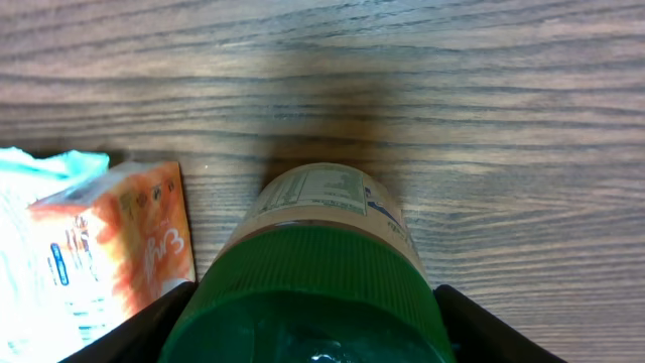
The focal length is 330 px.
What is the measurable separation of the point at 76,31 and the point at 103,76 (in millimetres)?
18

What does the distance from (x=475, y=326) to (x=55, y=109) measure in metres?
0.173

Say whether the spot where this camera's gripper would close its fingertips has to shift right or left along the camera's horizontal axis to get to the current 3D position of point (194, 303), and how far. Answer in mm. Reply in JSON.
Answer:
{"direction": "left", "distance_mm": 27}

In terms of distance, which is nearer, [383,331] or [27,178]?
[383,331]

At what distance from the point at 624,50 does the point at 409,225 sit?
0.099 meters

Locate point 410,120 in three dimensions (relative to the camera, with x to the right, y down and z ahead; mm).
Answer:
(36, -23, 129)

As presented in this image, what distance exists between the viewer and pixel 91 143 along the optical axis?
0.142 metres

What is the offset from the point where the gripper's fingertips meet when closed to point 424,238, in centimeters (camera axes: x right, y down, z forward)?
(4.7, -0.9, 4.9)

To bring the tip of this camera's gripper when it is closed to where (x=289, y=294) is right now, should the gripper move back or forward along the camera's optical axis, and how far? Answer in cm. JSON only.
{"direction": "back", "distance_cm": 3.1}

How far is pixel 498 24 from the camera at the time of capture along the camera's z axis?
0.380 feet

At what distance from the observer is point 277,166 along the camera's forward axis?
0.139 m

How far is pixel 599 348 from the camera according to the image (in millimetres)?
154

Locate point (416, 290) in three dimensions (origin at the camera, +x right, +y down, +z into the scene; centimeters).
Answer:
(2.3, 2.6, 7.7)

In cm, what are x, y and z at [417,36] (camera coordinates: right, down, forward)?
(3.6, -5.3, 11.9)

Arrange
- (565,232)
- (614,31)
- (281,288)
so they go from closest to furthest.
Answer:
(281,288) < (614,31) < (565,232)

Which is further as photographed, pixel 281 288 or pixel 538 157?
pixel 538 157

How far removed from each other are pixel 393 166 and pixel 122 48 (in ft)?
0.389

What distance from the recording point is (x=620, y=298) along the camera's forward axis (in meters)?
0.145

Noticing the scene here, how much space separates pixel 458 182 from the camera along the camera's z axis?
0.135 meters

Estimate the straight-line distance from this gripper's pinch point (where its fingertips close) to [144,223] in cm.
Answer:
7.0

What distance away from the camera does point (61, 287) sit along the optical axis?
0.100 m

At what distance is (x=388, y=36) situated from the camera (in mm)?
120

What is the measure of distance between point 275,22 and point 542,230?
0.139 m

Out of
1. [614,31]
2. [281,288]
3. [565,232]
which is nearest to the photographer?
[281,288]

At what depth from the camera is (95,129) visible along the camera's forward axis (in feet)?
0.460

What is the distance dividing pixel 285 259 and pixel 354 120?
0.246ft
